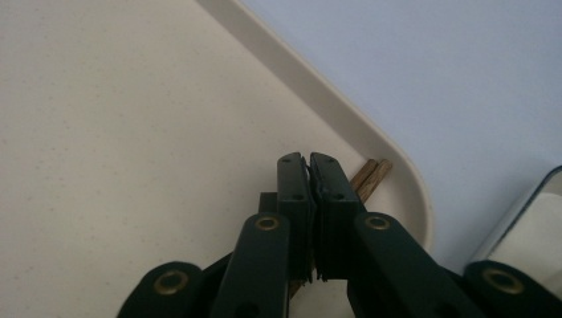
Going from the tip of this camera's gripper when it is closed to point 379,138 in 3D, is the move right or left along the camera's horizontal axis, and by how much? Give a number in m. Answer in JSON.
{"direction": "right", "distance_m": 0.031}

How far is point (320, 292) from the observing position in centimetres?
10.1

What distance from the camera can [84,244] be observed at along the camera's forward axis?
9.5 centimetres

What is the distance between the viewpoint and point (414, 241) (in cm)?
6.3

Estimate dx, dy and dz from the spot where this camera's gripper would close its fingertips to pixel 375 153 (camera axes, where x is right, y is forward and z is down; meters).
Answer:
(0.030, 0.006, -0.009)

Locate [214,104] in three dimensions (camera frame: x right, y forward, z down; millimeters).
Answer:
(-28, 120, -23)

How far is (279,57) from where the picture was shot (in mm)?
125

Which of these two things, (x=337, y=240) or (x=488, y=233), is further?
(x=488, y=233)

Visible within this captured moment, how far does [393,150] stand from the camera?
0.373 ft

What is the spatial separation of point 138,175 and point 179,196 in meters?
0.017

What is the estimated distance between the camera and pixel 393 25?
0.518 ft

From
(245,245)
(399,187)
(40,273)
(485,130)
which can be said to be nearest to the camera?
(245,245)

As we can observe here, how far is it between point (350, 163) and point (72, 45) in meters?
0.126

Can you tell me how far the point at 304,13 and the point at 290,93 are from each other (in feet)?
0.172

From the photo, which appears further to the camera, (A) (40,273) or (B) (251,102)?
(B) (251,102)

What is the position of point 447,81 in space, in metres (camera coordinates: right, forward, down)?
(0.088, 0.151, -0.041)

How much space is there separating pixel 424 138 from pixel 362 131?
40 millimetres

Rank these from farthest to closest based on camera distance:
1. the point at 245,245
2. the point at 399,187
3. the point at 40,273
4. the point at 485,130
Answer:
the point at 485,130 → the point at 399,187 → the point at 40,273 → the point at 245,245

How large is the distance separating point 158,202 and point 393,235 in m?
0.080

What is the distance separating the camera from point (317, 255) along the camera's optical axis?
8.0 centimetres

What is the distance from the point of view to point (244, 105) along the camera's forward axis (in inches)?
4.82

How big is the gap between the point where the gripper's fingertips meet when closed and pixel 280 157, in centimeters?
1.2

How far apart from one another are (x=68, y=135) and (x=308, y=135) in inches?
3.62

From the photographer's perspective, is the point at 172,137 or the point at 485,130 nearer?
the point at 172,137

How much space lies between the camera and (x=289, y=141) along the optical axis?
0.394ft

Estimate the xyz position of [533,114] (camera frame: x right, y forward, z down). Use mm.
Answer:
(136, 154, -24)

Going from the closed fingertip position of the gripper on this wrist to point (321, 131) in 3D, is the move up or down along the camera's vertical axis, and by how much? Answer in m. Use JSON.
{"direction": "up", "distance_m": 0.018}
